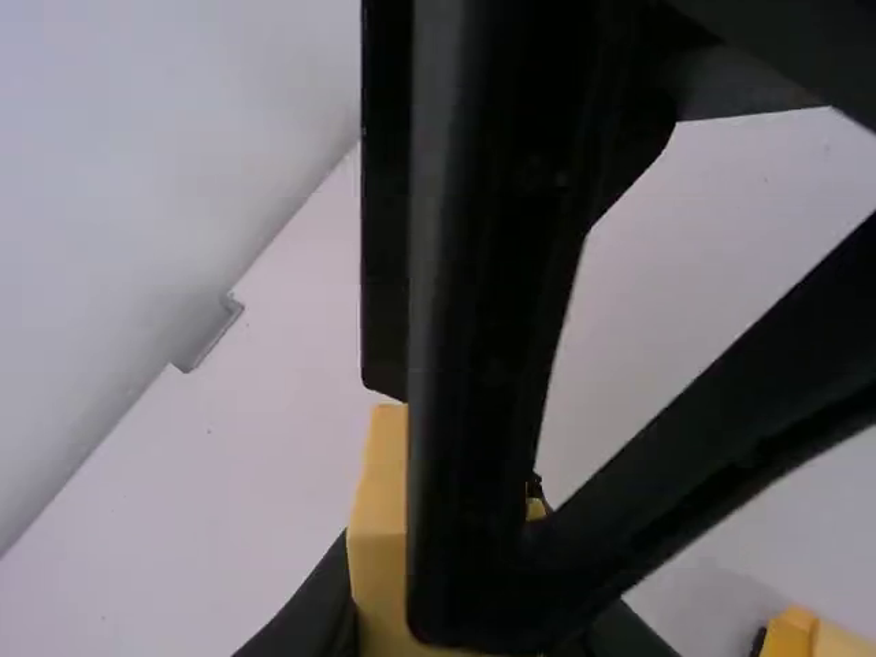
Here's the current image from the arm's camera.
From the wrist camera view, how far is the yellow block at (377,541) from the fingertips? In m, please. Digits only. 0.039
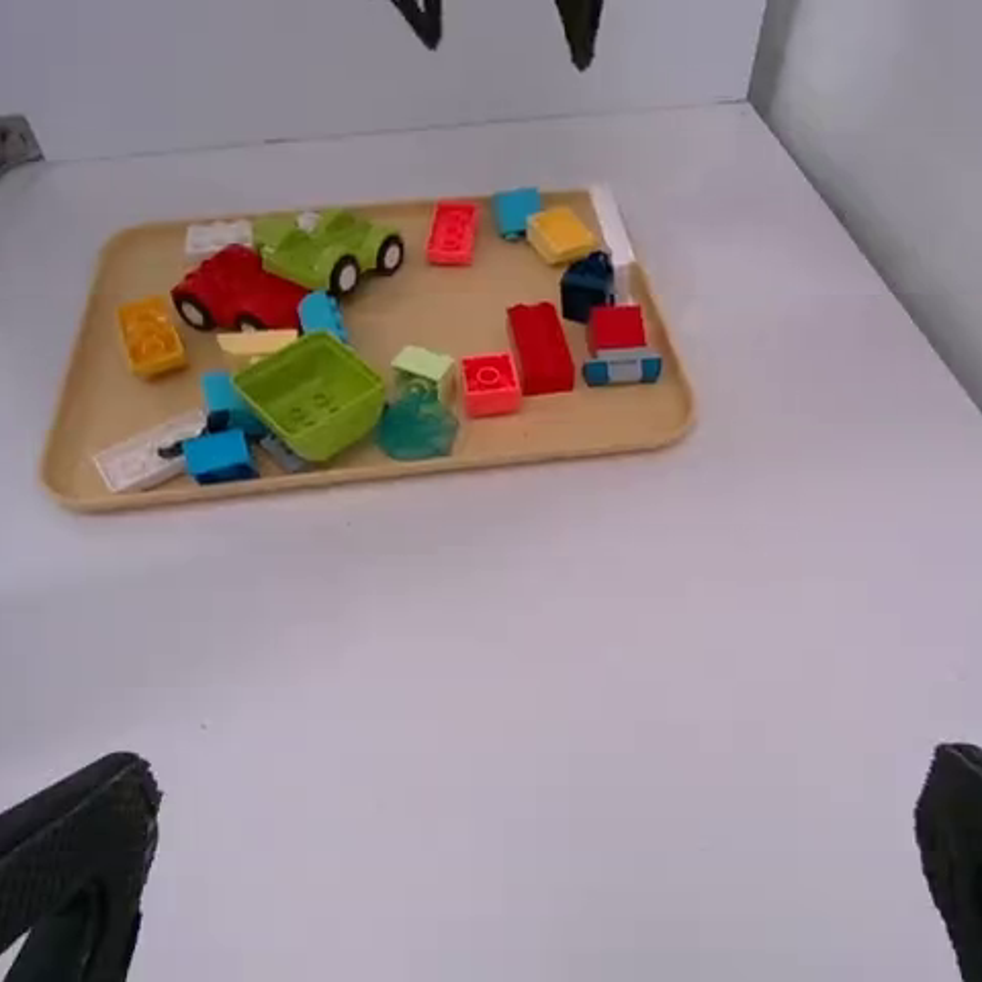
From the wrist camera view, how far is the lime-green open bin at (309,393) from the fingertips? In m, please. Digits only. 0.411
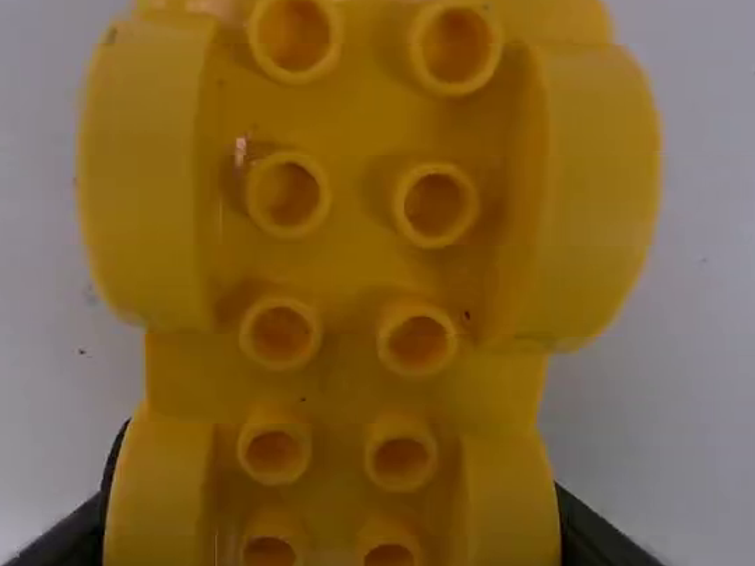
From the wrist camera view, how far is the hollow studs at (290,194) from the fingertips? In m, please. Digits only. 0.055
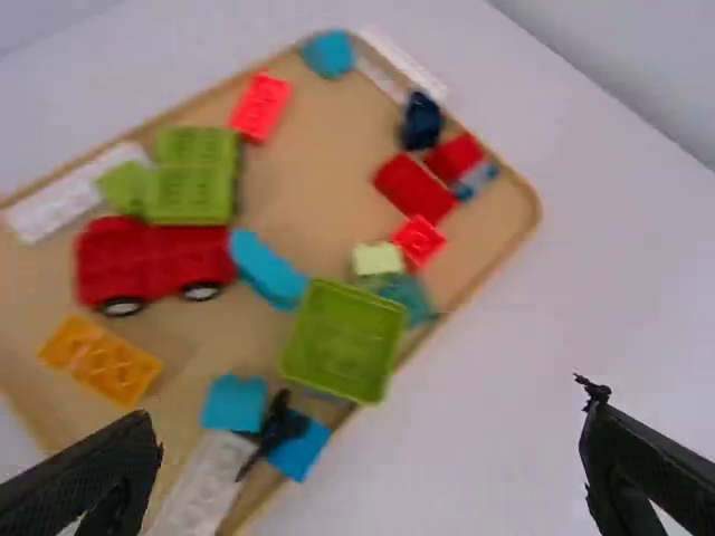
From the wrist camera view, how far is the orange brick at (101,360) from the fingertips? In m, please. Digits only. 0.222
